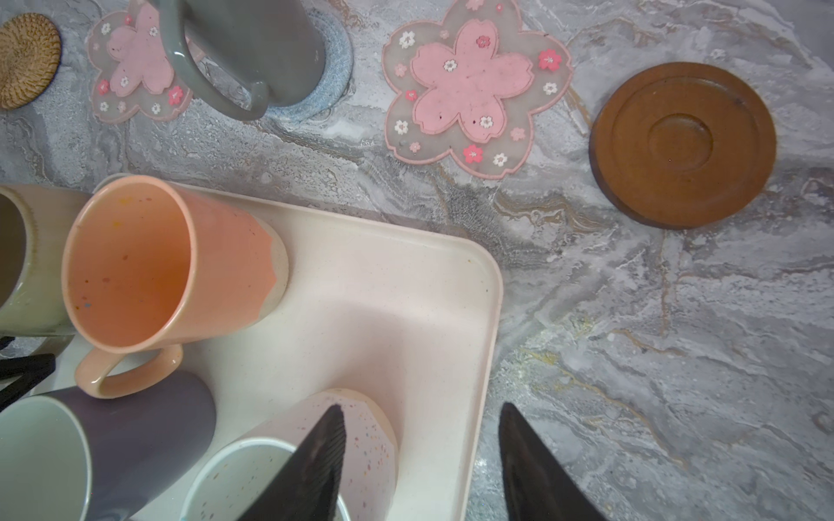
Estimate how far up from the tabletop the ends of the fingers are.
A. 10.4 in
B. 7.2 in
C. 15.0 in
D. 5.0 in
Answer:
D
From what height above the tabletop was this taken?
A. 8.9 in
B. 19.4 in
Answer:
A
